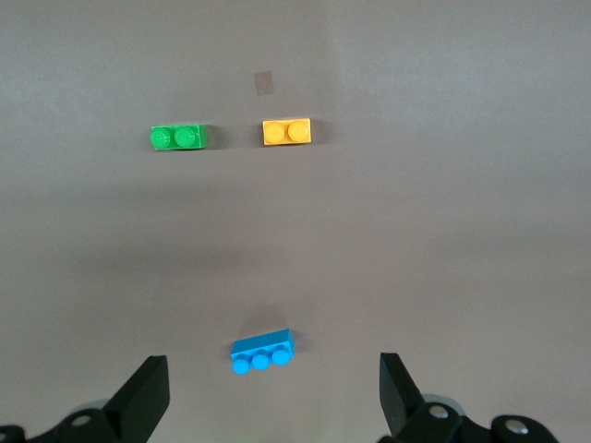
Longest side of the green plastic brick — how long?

7.1 cm.

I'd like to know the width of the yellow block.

3.0 cm.

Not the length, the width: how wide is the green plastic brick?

3.0 cm.

